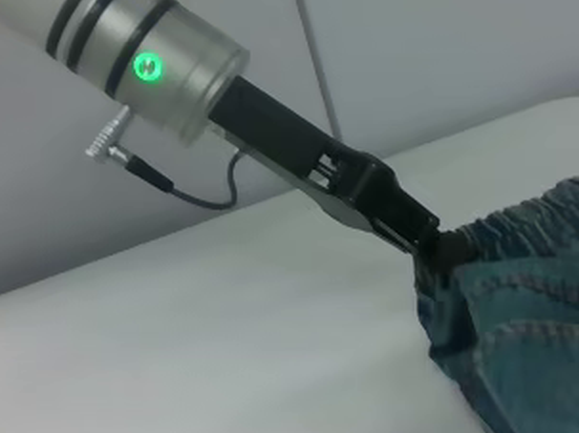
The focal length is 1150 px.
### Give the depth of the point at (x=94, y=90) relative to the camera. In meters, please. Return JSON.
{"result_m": 0.830}

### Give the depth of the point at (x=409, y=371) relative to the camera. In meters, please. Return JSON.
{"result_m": 0.560}

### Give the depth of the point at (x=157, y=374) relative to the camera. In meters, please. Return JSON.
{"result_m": 0.640}

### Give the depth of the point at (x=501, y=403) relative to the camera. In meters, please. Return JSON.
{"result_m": 0.487}

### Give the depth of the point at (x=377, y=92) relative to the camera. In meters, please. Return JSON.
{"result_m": 0.877}

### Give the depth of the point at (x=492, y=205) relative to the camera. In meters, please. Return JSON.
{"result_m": 0.739}

